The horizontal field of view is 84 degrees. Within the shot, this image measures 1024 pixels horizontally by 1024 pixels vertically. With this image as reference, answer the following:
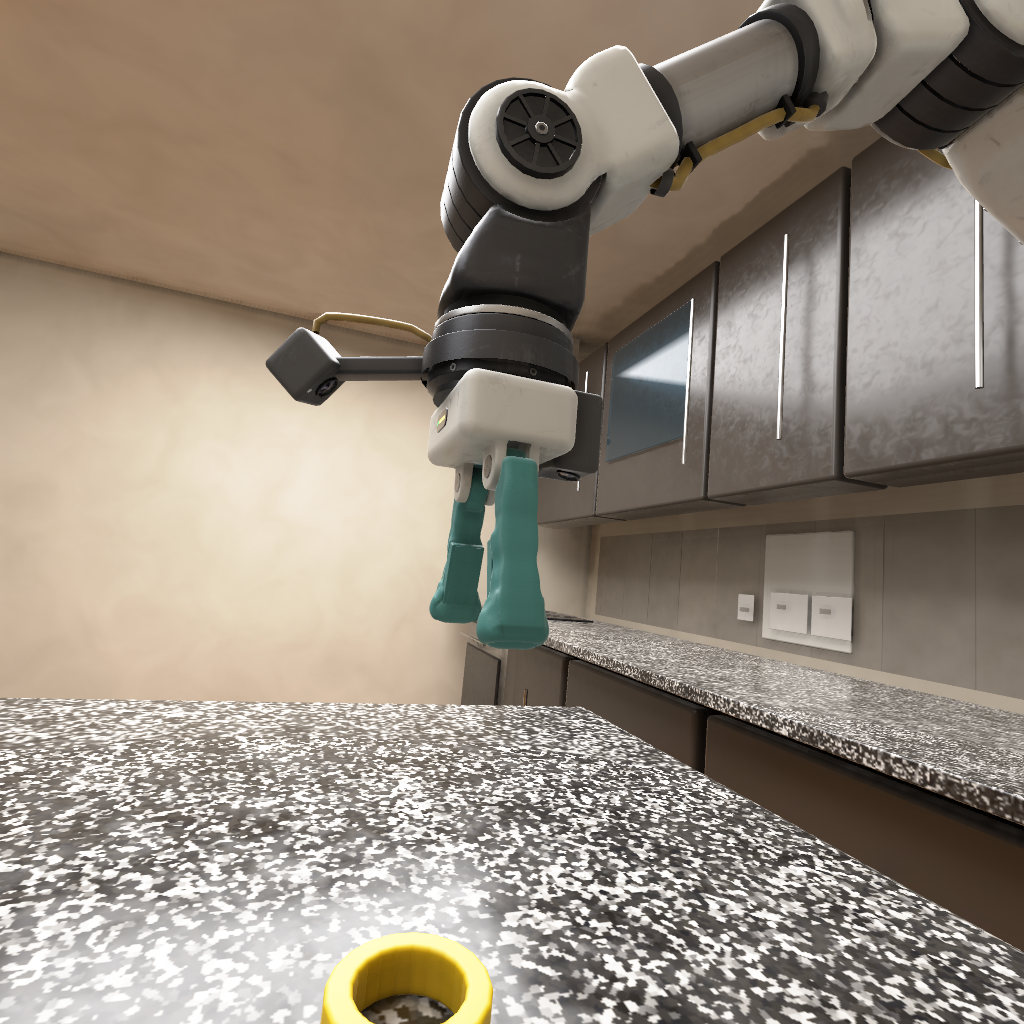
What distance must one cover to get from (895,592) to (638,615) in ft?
5.457

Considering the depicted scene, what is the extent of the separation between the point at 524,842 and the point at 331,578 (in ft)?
11.395

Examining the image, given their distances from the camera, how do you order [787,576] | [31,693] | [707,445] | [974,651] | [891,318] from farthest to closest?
[31,693]
[787,576]
[707,445]
[974,651]
[891,318]

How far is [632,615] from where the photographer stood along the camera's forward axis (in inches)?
140.45

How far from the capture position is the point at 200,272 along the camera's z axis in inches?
125.67

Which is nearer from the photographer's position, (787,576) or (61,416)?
(787,576)

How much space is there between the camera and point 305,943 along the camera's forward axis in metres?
0.237

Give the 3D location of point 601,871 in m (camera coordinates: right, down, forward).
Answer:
(0.051, 0.204, 0.319)

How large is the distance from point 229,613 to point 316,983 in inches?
142.03

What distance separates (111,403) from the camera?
10.773 feet

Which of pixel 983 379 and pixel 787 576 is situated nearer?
pixel 983 379

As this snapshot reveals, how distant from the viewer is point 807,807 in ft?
3.684

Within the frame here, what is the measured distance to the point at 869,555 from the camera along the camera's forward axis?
209.0cm

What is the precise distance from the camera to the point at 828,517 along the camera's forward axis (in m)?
2.280

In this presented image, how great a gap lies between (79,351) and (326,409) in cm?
138.3

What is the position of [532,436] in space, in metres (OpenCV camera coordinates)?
(0.008, -0.029, 0.215)

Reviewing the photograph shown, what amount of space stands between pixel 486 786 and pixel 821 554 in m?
2.242

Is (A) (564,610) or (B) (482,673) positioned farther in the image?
(A) (564,610)

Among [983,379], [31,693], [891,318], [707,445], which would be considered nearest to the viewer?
[983,379]

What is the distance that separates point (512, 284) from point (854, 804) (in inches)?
47.28

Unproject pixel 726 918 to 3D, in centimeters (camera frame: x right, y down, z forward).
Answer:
(10.8, 20.6, 28.4)

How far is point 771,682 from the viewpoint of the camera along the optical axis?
1506mm

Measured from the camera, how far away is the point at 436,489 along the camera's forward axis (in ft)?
12.730
